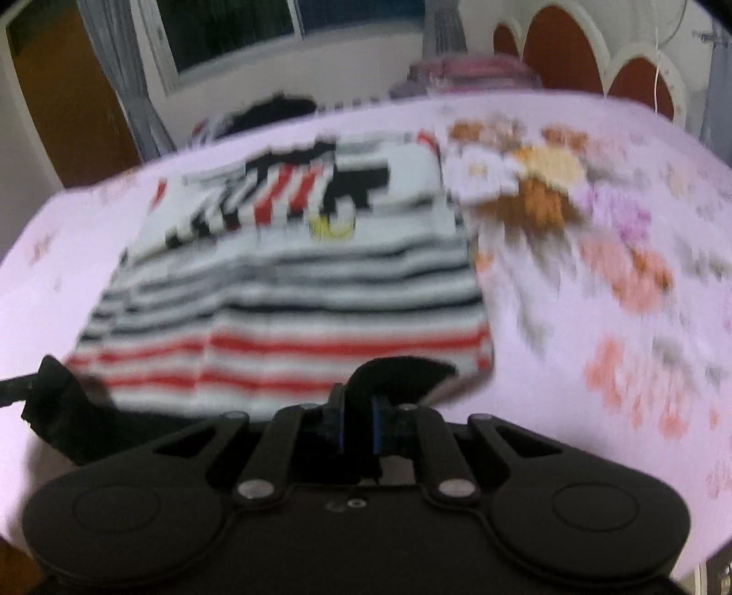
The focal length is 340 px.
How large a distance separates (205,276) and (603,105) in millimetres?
858

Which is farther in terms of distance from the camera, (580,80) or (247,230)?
(580,80)

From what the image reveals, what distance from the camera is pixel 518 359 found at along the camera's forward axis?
8.48 inches

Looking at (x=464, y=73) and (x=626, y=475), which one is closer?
(x=626, y=475)

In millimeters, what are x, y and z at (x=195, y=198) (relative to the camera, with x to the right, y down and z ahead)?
(-241, -165, 442)

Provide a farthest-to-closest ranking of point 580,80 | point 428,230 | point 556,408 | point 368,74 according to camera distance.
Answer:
point 368,74, point 580,80, point 428,230, point 556,408

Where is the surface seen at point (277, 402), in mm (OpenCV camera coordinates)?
(-55, 62, 220)

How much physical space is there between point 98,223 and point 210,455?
700 millimetres

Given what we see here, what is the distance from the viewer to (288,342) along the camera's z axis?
25.2cm

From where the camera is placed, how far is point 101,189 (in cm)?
66.1

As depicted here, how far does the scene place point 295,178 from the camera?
1.381 feet

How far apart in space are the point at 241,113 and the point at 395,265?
56.06 inches

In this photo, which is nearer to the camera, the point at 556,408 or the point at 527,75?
the point at 556,408

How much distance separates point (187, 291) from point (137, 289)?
9.1 cm

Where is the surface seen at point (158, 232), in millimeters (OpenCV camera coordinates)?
(-276, -109, 403)

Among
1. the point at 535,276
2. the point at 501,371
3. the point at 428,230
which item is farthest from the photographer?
the point at 428,230

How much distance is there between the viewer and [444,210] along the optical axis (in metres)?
0.331

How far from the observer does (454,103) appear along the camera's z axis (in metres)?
0.594

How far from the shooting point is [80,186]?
1.854 meters

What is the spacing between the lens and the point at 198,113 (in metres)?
1.704

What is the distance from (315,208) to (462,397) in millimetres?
265

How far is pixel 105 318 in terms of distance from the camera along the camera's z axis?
0.317 metres

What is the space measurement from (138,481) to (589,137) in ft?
2.179
